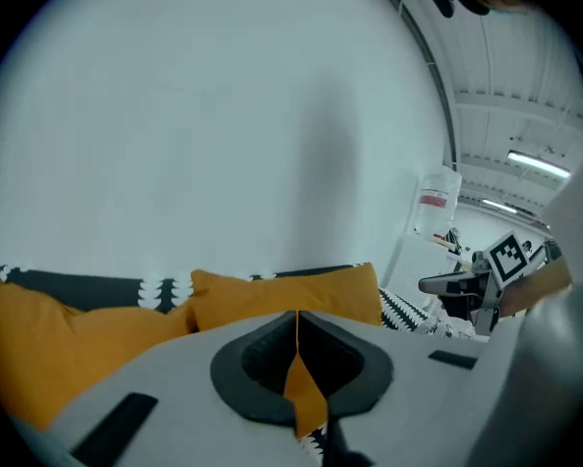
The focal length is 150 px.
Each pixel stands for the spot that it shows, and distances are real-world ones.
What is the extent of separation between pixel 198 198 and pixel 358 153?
1.664 ft

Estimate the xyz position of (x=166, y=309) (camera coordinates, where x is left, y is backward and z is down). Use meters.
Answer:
(0.258, -0.233, 0.153)

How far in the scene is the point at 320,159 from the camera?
0.39 m

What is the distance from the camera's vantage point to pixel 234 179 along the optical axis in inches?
11.55

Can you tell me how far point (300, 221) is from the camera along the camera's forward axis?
41.5 cm

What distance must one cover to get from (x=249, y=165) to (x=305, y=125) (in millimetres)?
184

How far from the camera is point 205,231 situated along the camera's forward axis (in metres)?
0.29

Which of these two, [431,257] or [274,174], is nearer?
[274,174]

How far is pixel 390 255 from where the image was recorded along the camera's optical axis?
2.900 feet

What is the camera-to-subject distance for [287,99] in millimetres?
288

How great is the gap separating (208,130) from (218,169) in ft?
0.27

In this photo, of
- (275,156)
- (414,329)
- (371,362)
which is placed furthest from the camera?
(414,329)

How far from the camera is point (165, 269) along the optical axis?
26.1cm

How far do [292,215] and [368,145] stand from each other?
0.41 meters

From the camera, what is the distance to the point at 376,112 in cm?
45.1

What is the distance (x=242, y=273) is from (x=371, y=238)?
1.953ft

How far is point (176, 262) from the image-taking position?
272 mm

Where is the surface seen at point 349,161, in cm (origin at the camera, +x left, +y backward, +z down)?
(-19.1, -44.8, -24.0)

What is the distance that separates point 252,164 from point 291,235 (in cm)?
20.9

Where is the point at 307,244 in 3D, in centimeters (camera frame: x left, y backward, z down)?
(-4.8, -45.3, 3.3)

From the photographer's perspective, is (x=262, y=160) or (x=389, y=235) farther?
(x=389, y=235)

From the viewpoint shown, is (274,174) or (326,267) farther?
(326,267)

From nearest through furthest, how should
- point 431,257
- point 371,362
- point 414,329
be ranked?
point 371,362 < point 414,329 < point 431,257
